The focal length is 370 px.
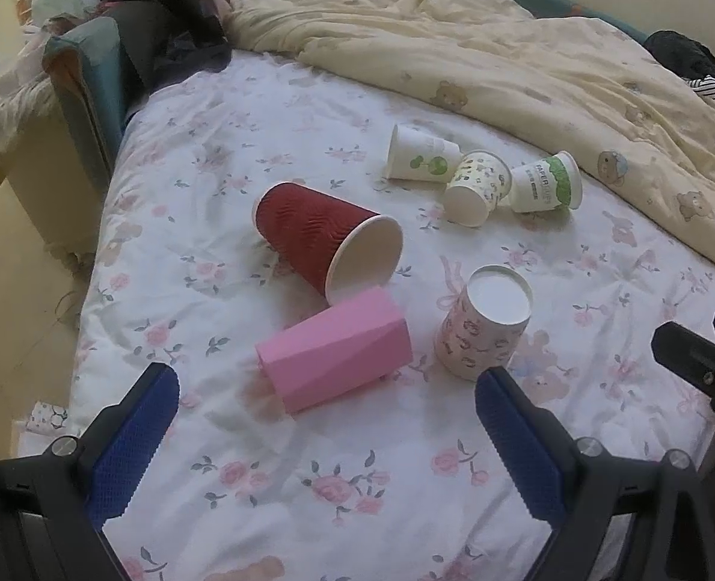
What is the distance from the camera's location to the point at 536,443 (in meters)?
0.076

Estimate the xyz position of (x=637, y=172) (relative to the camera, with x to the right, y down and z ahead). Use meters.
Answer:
(0.408, -0.156, 0.399)

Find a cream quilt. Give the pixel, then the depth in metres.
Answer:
(534, 59), 0.668 metres

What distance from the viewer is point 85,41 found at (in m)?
0.324

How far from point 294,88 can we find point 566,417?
2.157ft

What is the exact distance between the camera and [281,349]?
0.768 ft

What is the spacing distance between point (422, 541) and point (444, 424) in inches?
3.53

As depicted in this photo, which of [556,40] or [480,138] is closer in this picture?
[480,138]

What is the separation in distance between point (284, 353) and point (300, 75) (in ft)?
2.098

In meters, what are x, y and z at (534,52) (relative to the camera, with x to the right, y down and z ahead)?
(0.450, -0.565, 0.690)

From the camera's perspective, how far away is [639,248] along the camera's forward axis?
1.208 feet

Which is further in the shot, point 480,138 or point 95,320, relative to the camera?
point 480,138

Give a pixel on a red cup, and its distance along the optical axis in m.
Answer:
(330, 237), 0.268 m

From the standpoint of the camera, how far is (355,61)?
0.610 metres

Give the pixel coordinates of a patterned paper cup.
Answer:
[483, 327]

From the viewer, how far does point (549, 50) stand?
68.9 cm

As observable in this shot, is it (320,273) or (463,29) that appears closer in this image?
(320,273)

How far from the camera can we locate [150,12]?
1.951ft

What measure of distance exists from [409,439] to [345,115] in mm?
494

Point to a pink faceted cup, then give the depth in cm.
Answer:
(336, 354), 23.4 cm

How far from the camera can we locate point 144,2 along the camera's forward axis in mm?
574
